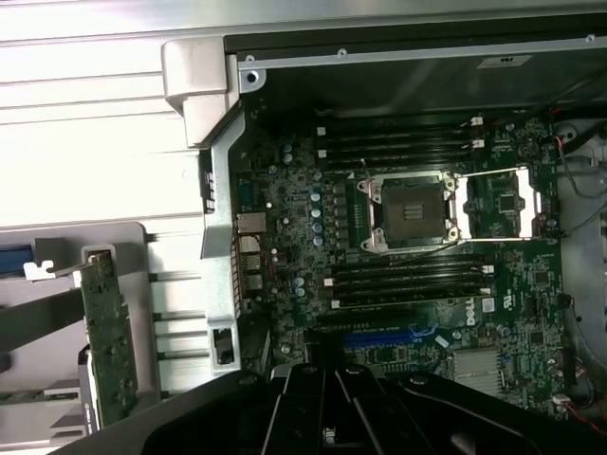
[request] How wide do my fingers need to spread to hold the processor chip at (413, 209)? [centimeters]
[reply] Approx. 5.7 cm.
